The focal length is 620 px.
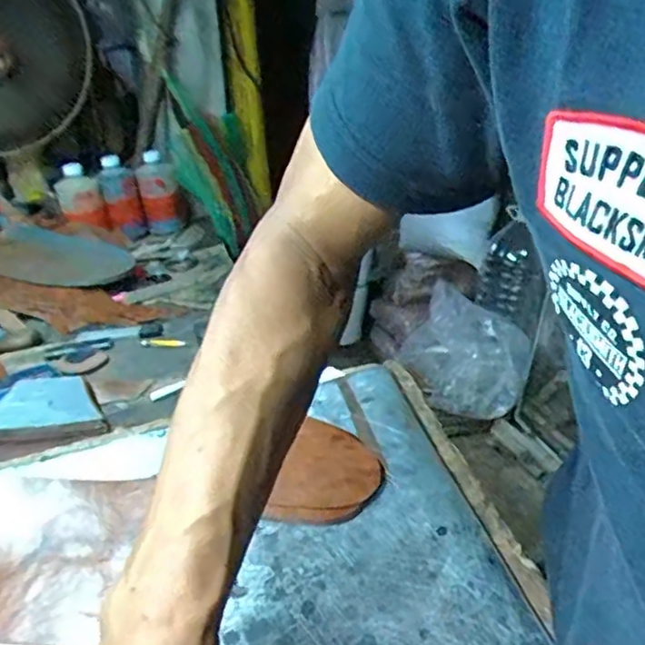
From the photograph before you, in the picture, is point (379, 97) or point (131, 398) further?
point (131, 398)

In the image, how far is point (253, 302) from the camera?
344 mm

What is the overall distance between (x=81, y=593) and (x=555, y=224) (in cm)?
40.0

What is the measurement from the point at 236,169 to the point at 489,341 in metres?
0.898

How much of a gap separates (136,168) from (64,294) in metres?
0.329

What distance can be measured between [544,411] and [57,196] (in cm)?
144.7

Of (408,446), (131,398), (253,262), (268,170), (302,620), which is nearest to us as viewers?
(253,262)

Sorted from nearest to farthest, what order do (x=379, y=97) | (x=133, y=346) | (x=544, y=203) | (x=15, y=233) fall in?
(x=544, y=203)
(x=379, y=97)
(x=133, y=346)
(x=15, y=233)

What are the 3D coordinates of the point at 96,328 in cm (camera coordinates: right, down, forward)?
(-30.0, 0.8, 82.2)

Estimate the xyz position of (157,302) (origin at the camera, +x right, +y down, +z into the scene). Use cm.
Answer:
(-25.3, -3.1, 95.0)

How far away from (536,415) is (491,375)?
219 mm

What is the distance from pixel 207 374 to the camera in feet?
1.087

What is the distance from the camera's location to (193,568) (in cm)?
27.5

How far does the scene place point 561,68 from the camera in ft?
0.677

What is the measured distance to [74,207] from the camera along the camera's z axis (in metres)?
1.086

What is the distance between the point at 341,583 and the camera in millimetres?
420

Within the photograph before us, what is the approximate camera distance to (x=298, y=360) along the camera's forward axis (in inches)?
13.39

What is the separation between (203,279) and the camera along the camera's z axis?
1001 millimetres

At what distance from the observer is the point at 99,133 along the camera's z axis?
1.511 m

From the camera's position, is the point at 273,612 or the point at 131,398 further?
the point at 131,398

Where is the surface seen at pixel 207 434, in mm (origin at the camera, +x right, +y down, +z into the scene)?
(-58, 56, 310)

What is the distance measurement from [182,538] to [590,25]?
0.257 meters

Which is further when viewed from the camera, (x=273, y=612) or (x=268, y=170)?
(x=268, y=170)
